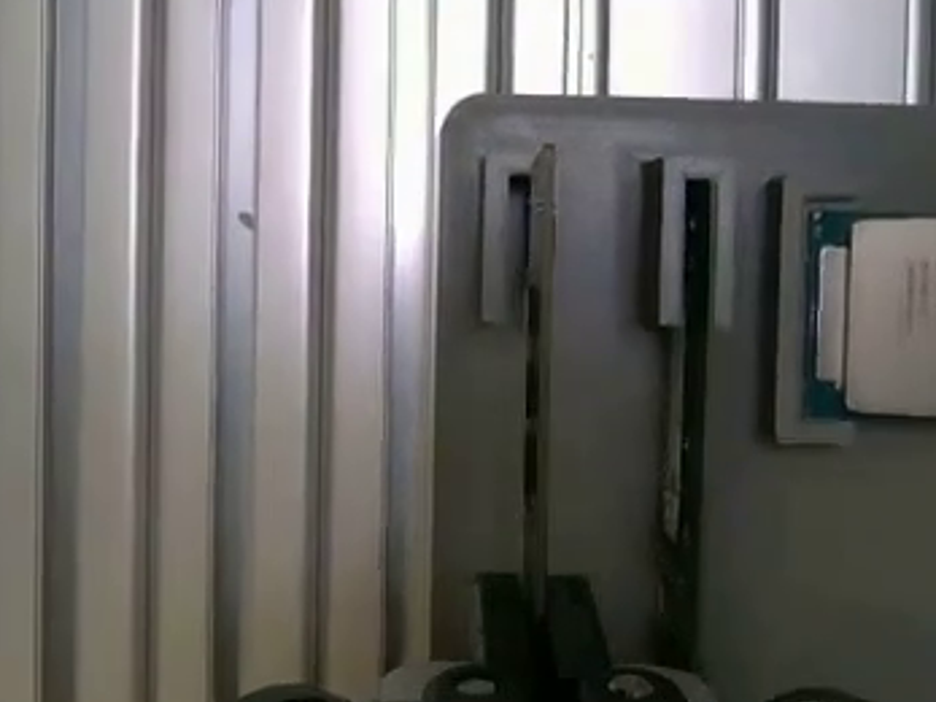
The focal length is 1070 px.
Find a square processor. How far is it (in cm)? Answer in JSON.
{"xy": [926, 306], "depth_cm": 22.3}
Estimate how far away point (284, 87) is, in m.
0.246
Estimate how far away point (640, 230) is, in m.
0.236
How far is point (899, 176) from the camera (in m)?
0.236
